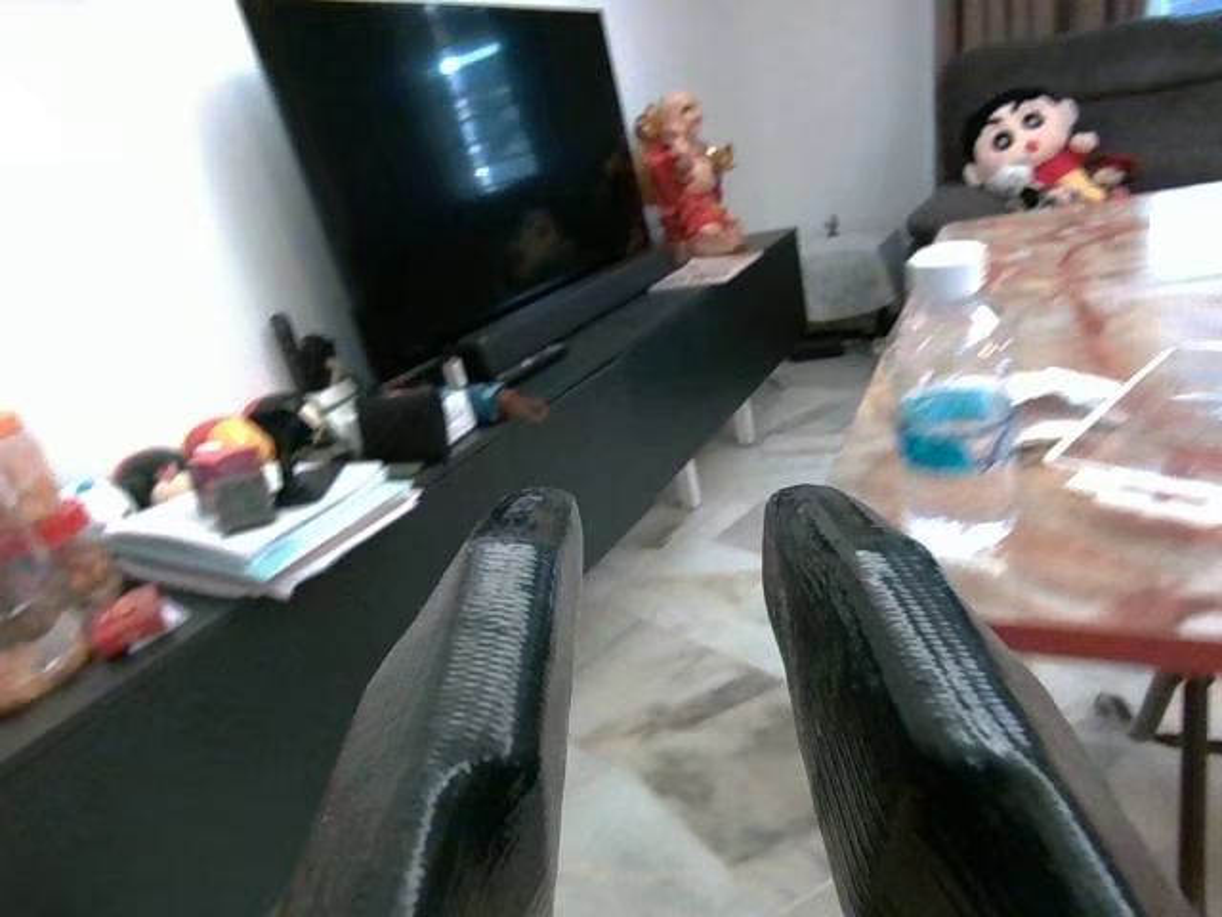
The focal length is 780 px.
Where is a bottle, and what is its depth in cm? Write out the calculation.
Location: (948, 363)
Endpoints: (944, 244), (960, 558)
Span in pixels = √((960 − 944)² + (558 − 244)²) = 314 px
Physical span ≈ 13.7 cm
Distance = focal length × physical span / span in pixels = 780 × 13.7 / 314 = 34.0 cm
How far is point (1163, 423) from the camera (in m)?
0.408
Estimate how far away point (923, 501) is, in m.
0.347
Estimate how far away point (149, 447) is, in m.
1.090
